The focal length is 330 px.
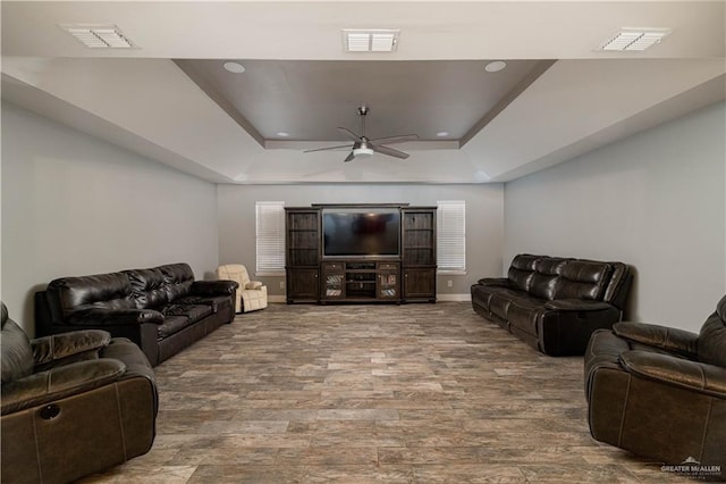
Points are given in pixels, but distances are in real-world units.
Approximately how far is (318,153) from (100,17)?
4832mm

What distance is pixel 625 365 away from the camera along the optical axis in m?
2.07

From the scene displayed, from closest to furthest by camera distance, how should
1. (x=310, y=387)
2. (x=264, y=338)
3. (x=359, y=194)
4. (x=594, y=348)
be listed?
(x=594, y=348), (x=310, y=387), (x=264, y=338), (x=359, y=194)

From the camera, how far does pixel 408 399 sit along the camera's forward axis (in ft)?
9.80

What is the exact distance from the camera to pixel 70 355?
2.44 meters

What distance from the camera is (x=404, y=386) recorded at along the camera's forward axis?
10.6 feet

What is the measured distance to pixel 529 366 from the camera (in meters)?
3.73

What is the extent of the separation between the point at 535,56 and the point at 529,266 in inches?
167

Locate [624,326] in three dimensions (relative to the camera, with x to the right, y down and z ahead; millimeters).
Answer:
(2202, 712, 2797)

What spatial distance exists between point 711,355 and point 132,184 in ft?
20.9

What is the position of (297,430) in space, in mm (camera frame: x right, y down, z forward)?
(-496, 1426, 2523)

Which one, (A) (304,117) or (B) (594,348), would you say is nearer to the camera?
(B) (594,348)

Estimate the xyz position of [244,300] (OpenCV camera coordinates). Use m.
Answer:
(-2.29, 1.13, 6.41)

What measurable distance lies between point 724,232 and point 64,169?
662 centimetres

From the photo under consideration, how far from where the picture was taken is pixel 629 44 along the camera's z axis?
221cm

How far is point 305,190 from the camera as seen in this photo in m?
7.64

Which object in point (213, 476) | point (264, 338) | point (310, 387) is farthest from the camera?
point (264, 338)

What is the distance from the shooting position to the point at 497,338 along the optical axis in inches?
188

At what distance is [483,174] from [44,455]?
7224 millimetres

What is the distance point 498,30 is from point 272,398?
3.34 m

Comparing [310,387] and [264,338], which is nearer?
[310,387]

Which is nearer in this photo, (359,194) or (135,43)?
(135,43)

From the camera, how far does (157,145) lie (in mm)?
4320
